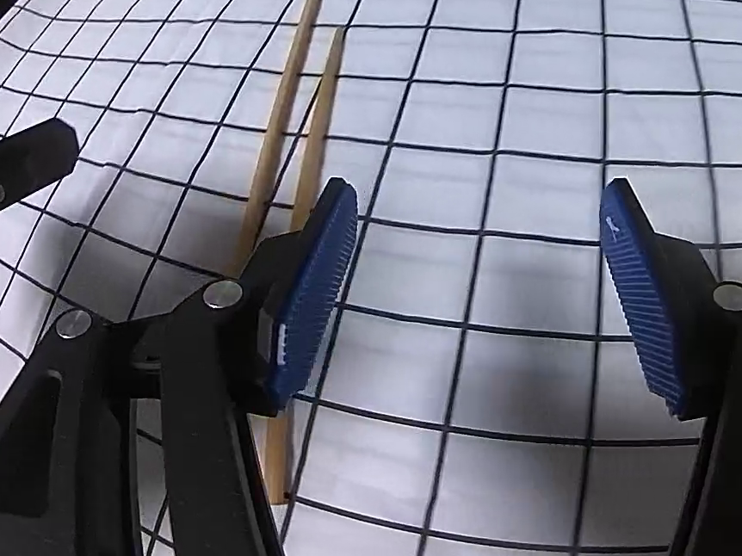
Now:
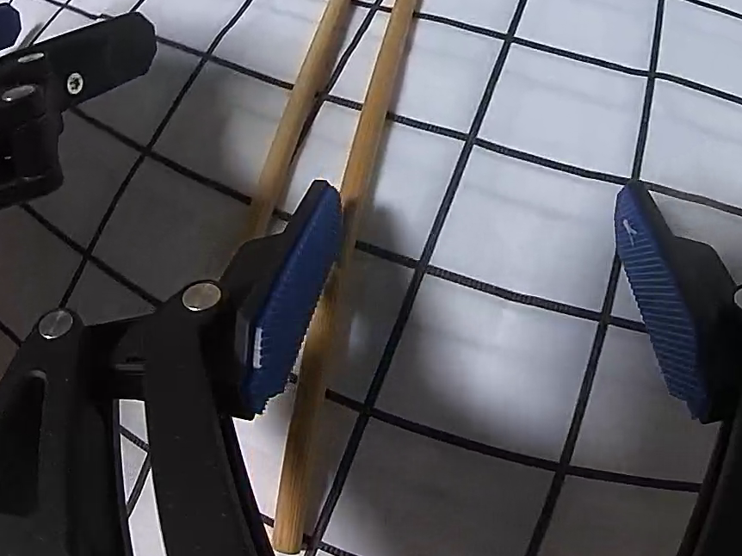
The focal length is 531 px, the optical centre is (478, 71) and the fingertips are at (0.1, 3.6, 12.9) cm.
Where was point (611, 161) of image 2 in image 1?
[470, 221]
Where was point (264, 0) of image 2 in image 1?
[222, 140]
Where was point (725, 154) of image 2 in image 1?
[561, 202]
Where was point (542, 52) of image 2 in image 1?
[416, 150]
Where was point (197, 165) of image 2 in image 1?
[193, 261]
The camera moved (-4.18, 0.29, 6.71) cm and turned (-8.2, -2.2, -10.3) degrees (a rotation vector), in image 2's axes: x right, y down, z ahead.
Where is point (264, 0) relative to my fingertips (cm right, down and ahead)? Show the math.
In image 1: (222, 140)
Lens distortion: too large to triangulate
Depth ≈ 18.0 cm
Right of the camera ≈ -7.7 cm
Down from the camera ≈ -2.6 cm
Offset = (right, down, depth) − fingertips = (-7.7, -2.6, 18.0) − (0.1, 3.6, 12.9) = (-7.8, -6.2, 5.1) cm
Between the fingers? no
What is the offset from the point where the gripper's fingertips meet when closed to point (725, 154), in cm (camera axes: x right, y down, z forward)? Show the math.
In image 1: (561, 202)
Lens distortion: too large to triangulate
Depth ≈ 14.6 cm
Right of the camera ≈ 7.4 cm
Down from the camera ≈ 2.5 cm
Offset = (right, down, depth) − fingertips = (7.4, 2.5, 14.6) − (0.1, 3.6, 12.9) = (7.3, -1.1, 1.7) cm
Between the fingers? no
